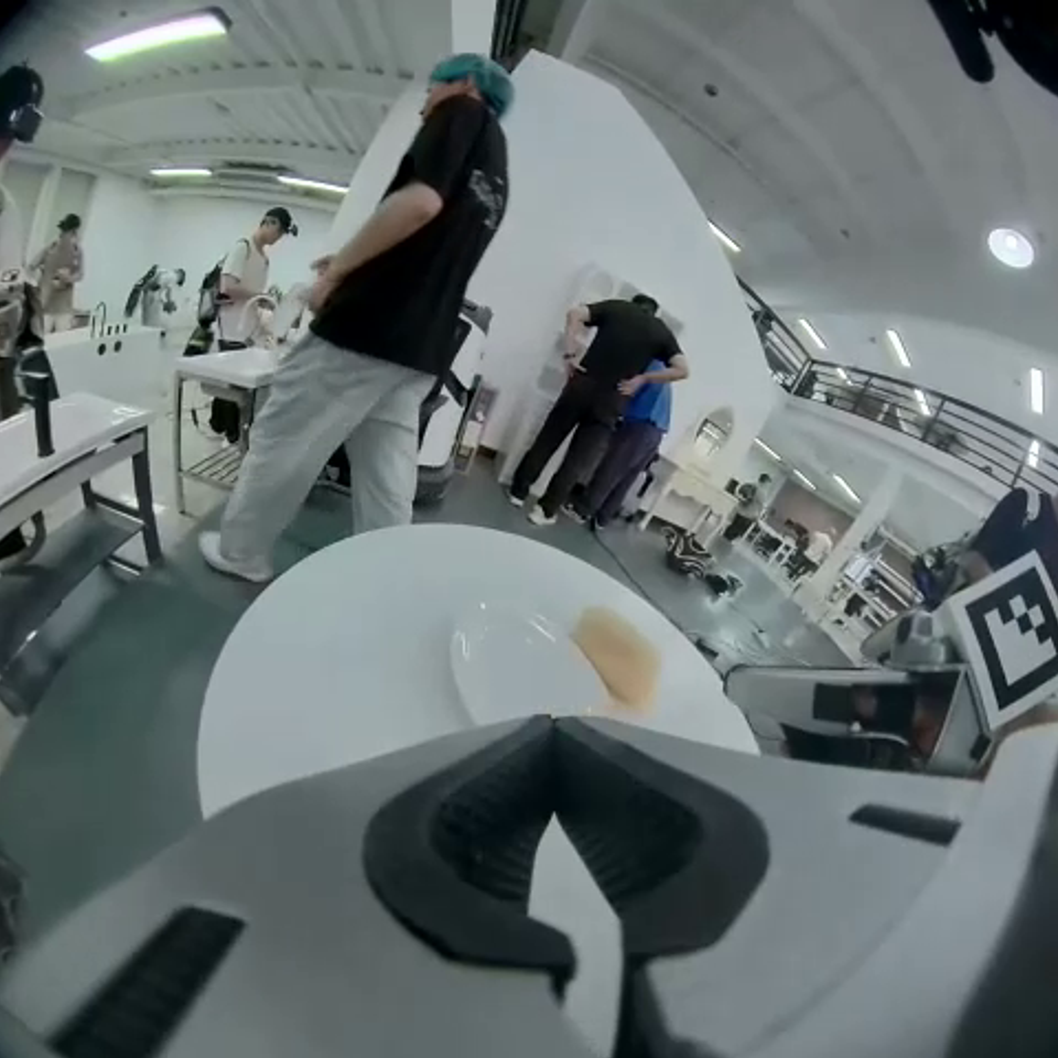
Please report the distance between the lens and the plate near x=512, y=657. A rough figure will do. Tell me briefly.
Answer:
About 29cm from the camera.
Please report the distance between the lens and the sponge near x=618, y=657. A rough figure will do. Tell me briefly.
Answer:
About 30cm from the camera.
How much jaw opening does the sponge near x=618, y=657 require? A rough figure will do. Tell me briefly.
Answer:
About 6cm across.
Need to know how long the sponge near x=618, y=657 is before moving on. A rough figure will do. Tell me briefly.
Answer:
It measures roughly 11cm.
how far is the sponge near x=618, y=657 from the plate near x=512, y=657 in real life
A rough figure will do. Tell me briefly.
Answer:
Somewhere around 10cm.
